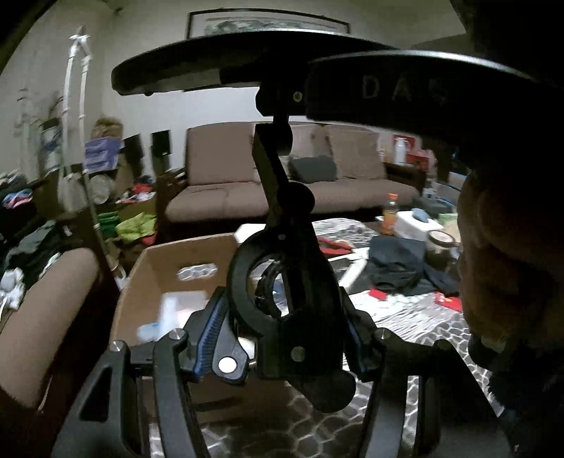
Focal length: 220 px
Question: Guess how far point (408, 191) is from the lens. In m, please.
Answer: It's roughly 1.50 meters from the lens.

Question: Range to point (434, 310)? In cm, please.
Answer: Roughly 39 centimeters from the viewpoint.

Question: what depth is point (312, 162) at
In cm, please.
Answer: Roughly 161 centimeters.

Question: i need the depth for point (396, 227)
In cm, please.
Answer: It's roughly 74 centimeters from the lens.

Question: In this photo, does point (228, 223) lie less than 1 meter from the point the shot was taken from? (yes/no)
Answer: No.

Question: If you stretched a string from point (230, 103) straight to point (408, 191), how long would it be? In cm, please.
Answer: Just about 171 centimeters.

